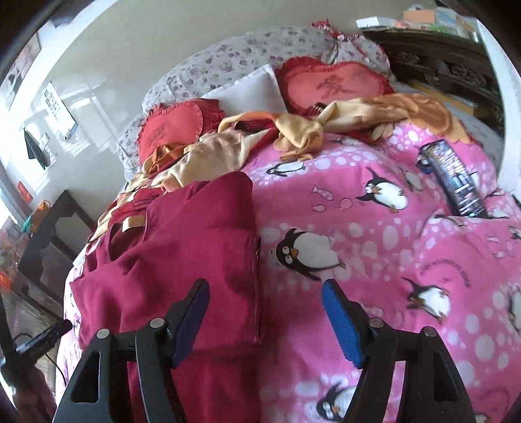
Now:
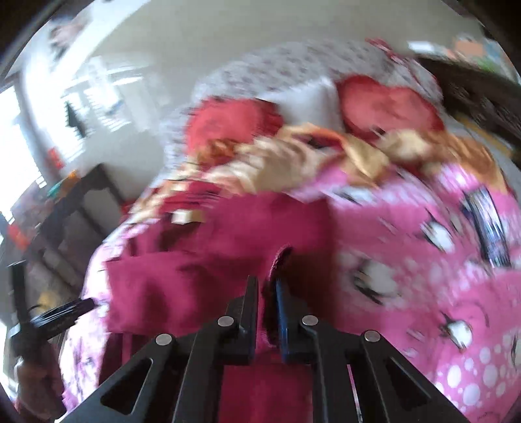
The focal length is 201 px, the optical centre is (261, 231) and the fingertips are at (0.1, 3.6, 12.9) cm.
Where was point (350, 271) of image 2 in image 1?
[277, 248]
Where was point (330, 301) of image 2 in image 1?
[259, 285]
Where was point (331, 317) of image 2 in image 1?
[265, 302]
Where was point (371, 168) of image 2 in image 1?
[300, 138]
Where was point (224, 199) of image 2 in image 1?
[159, 199]
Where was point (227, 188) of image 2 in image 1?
[164, 189]
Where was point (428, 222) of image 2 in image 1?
[373, 182]
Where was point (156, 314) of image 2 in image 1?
[113, 322]
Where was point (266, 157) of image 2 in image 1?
[197, 151]
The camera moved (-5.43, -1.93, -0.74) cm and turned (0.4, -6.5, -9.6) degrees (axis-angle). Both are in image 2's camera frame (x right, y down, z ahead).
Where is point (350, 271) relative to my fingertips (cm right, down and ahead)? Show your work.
Match in image 1: (277, 248)
Lens distortion: too large to triangulate
Estimated depth ≈ 17.4 cm
Right of the camera ≈ 8.3 cm
Down from the camera ≈ 3.8 cm
From the fingertips = (right, down, depth) − fingertips = (8.3, 3.8, 17.4) − (0.1, 3.6, 12.9) = (8.2, 0.2, 4.5) cm
Would the fingertips close on that exact spot? no
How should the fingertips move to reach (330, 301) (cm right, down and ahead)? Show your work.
Match in image 1: (259, 285)
Lens distortion: too large to triangulate
Estimated depth ≈ 16.9 cm
Right of the camera ≈ 6.3 cm
Down from the camera ≈ 6.5 cm
From the fingertips = (right, down, depth) − fingertips = (6.3, 6.5, 16.9) − (0.1, 3.6, 12.9) = (6.2, 2.9, 4.0) cm
Would the fingertips close on that exact spot? no
